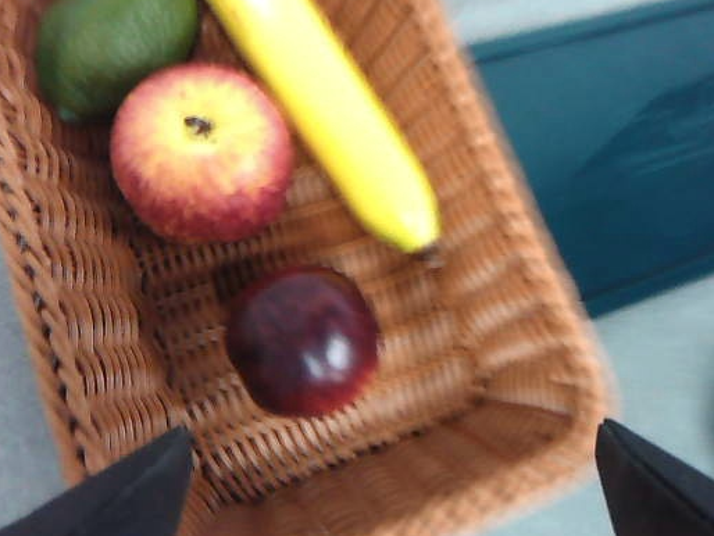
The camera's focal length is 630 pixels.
<question>Determine whether the spot at pixel x=189, y=274 is positioned farther from the camera than the spot at pixel x=29, y=204. Format: JSON</question>
<answer>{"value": true}</answer>
<question>Check which of the spot at pixel x=546, y=304 and the spot at pixel x=624, y=518 is farther from the camera. Format: JSON</question>
<answer>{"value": "spot at pixel x=546, y=304"}</answer>
<question>How far off is the spot at pixel x=189, y=274 from the spot at pixel x=174, y=114 in inches? Format: JSON</question>
<answer>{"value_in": 3.1}</answer>
